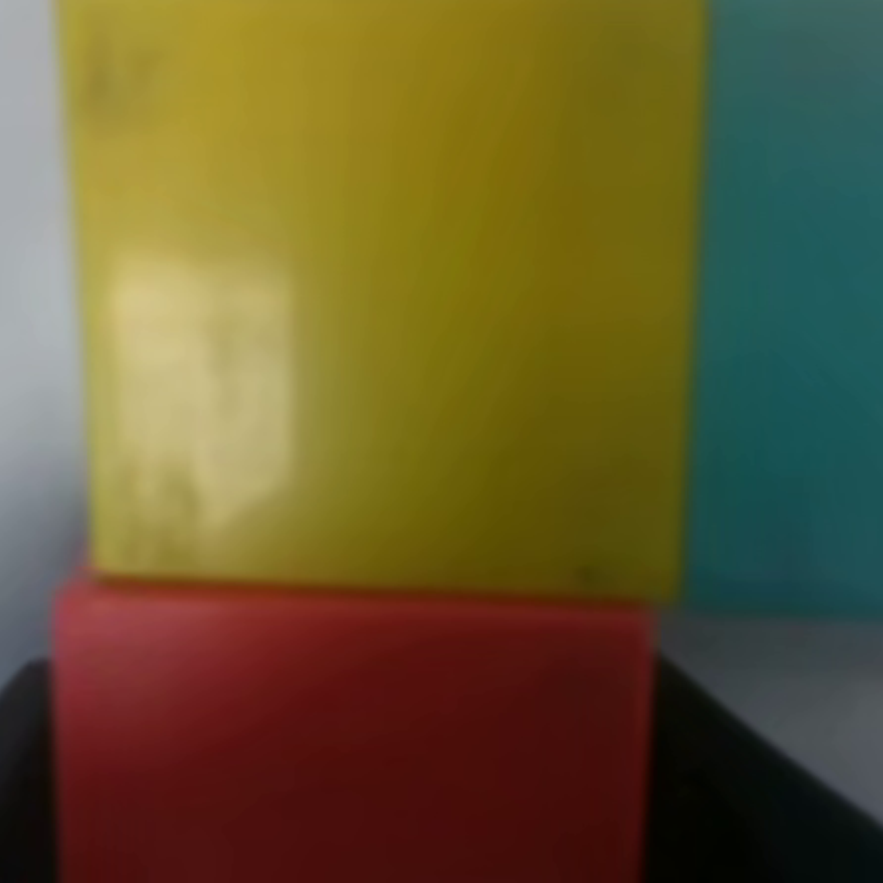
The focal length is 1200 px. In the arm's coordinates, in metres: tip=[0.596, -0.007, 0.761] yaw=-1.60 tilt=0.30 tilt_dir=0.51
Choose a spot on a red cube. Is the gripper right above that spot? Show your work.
Red cube: at (351, 735)
Where the gripper would land: (310, 709)
Gap right in the picture ≈ 0.006 m
Gap up in the picture ≈ 0.008 m (measured in the arm's xy plane; from this camera angle, the point appears below the landing spot)
Picture right, in the arm's axes = (cos(yaw), sin(yaw)) = (cos(-1.60), sin(-1.60)) = (-0.029, -1.000)
Picture up, in the arm's axes = (-sin(yaw), cos(yaw)) = (1.000, -0.029)
Move = gap right × picture right + gap up × picture up = 0.006 × (-0.029, -1.000) + 0.008 × (1.000, -0.029) = (0.008, -0.006) m
New position = tip + move = (0.596, -0.007) + (0.008, -0.006) = (0.604, -0.013) m
Distance to move = √(0.008² + (-0.006)²) = 0.010 m
Lined up (within 0.02 m)? 0.010 < 0.02, so yes
